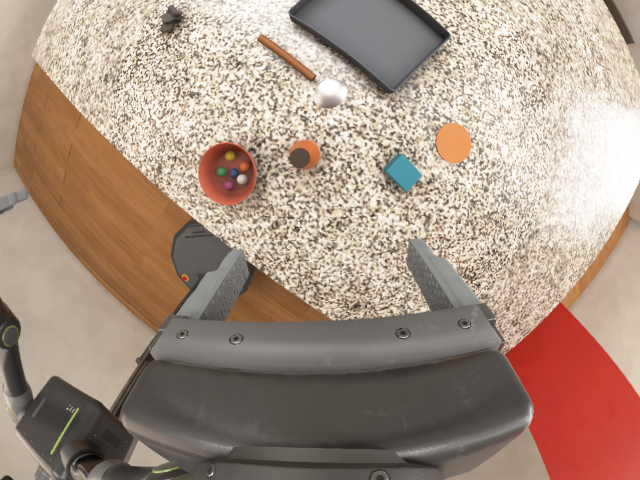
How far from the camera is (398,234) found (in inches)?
19.18

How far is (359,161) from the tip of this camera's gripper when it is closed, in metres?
0.319

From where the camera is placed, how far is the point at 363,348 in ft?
0.207

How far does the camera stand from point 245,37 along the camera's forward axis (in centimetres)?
34.1

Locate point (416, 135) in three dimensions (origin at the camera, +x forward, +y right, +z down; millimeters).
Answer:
(408, 179, -194)

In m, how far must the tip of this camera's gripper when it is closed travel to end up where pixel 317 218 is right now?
0.322

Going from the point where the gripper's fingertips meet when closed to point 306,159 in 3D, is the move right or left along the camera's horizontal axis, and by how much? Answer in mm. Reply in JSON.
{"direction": "left", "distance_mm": 23}

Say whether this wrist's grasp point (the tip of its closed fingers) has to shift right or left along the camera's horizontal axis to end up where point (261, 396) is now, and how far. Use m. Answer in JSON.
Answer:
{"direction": "left", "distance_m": 0.018}

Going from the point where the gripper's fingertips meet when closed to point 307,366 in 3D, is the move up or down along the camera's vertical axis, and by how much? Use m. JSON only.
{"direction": "down", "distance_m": 0.021}

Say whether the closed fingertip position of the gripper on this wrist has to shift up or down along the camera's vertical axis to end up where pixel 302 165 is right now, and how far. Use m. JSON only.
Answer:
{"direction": "up", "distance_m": 0.114}

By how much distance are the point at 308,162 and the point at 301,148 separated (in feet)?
0.076

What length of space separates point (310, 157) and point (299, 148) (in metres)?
0.031

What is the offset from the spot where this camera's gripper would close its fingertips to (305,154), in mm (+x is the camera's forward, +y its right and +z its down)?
(160, -24, -128)

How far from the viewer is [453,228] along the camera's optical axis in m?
0.476

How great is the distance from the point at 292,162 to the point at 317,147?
80 millimetres

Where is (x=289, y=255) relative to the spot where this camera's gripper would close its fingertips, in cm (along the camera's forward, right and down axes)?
(35.2, -6.8, 2.1)

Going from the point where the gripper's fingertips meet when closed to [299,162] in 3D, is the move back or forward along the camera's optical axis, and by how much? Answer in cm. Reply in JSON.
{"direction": "forward", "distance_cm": 16.5}

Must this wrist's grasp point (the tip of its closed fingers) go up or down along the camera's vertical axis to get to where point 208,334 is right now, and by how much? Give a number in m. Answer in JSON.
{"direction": "down", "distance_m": 0.019}

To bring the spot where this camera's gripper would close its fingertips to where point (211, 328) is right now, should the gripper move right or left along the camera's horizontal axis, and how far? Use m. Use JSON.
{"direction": "left", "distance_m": 0.040}

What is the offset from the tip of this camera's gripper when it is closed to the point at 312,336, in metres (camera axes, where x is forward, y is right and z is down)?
(-0.094, -0.006, 0.017)
